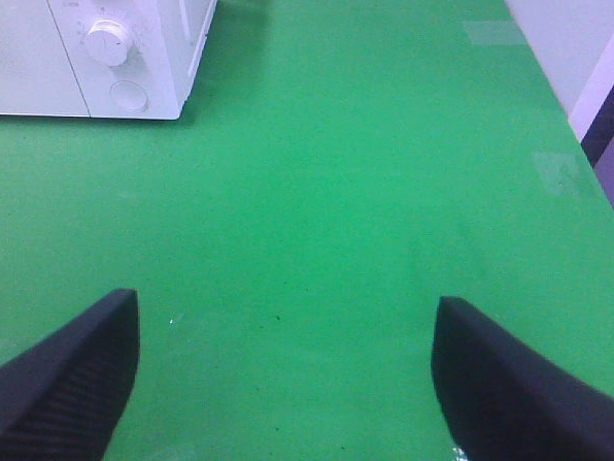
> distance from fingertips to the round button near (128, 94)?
430 mm.
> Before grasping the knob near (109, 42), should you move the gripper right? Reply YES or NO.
NO.
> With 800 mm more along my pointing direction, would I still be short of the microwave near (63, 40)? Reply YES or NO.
NO.
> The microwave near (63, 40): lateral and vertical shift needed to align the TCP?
Left by 195 mm / up by 35 mm.
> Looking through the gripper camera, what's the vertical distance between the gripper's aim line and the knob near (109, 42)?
Up by 35 mm.
